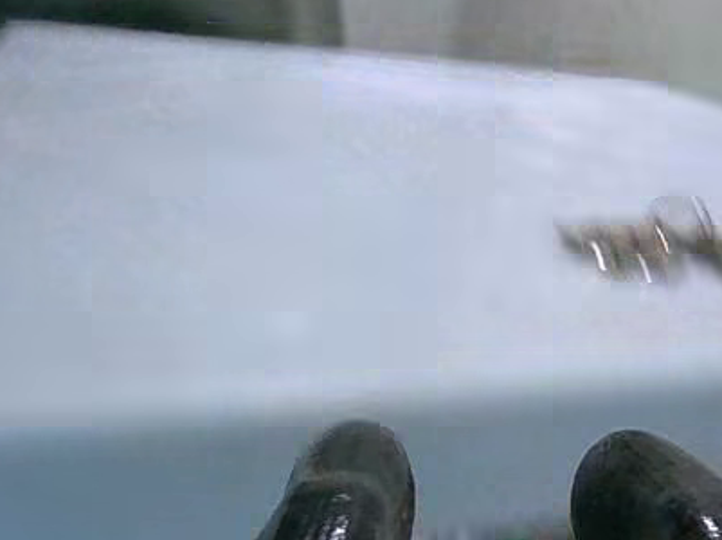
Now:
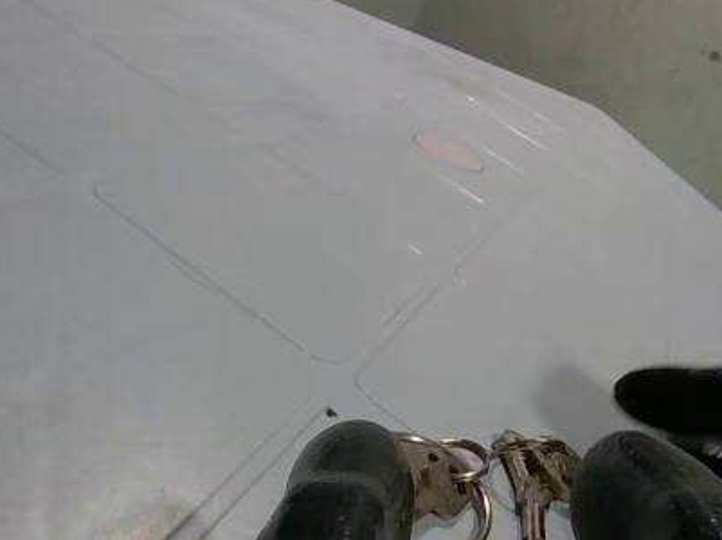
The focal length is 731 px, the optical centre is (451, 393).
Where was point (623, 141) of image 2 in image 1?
[677, 99]
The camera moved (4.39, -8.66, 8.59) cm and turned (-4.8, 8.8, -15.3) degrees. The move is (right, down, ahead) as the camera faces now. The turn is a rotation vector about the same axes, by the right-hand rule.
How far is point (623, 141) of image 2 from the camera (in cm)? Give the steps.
In image 1: (677, 99)
Lens distortion: small
Without the rotation = (677, 99) rotated by (4.8, -8.8, 15.3) degrees = (641, 96)
Shift in y = 96 - 141 = -45 px
Pixels from centre = 96 - 393 = -297 px
Depth = (focal length * move down - pixels from centre * move ahead) / shift = (731 * (-8.66) - (-297) * 8.59) / (-45) = (-6330.46 - (-2551.23)) / (-45) = -3779.23 / (-45) = 84.0 cm
